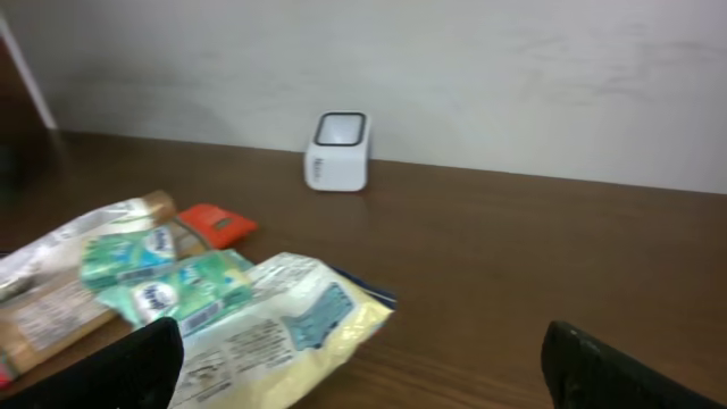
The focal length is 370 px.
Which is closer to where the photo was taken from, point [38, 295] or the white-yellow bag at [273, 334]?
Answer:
the white-yellow bag at [273, 334]
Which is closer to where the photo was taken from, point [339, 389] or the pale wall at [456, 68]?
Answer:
point [339, 389]
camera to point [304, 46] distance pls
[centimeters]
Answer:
61.5 cm.
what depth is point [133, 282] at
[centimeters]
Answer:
32.6 cm or so.
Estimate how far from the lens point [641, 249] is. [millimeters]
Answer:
Roughly 410 mm.
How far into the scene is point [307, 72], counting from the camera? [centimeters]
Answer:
63.5 cm or so.
